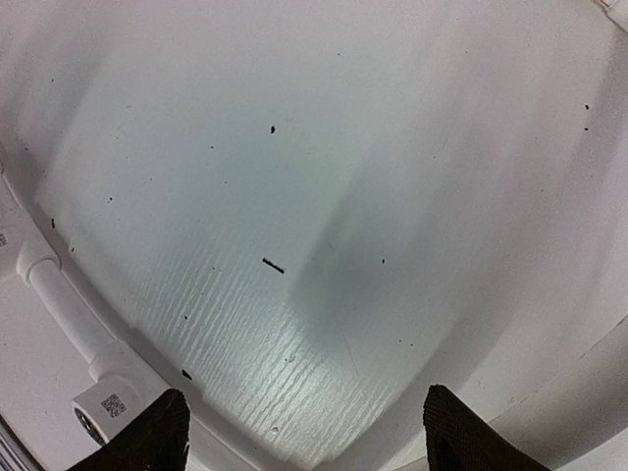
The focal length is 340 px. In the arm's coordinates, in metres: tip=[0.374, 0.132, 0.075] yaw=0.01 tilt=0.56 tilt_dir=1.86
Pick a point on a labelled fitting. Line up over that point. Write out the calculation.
Labelled fitting: at (103, 397)
Spot straight below the gripper: (337, 344)
Error right in the image ≈ -0.111 m
Error up in the image ≈ -0.026 m
Image right, in the arm's axes = (cos(yaw), sin(yaw)) = (cos(0.01), sin(0.01)) = (1.000, 0.010)
Image up, in the arm's axes = (-sin(yaw), cos(yaw)) = (-0.010, 1.000)
Move = error right × image right + error up × image up = -0.111 × (1.000, 0.010) + (-0.026) × (-0.010, 1.000) = (-0.111, -0.027) m
Goal = tip + move = (0.374, 0.132) + (-0.111, -0.027) = (0.263, 0.105) m
Length of the move = √((-0.111)² + (-0.027)²) = 0.114 m
Lined up before the move (within 0.02 m)? 0.114 ≥ 0.02, so no
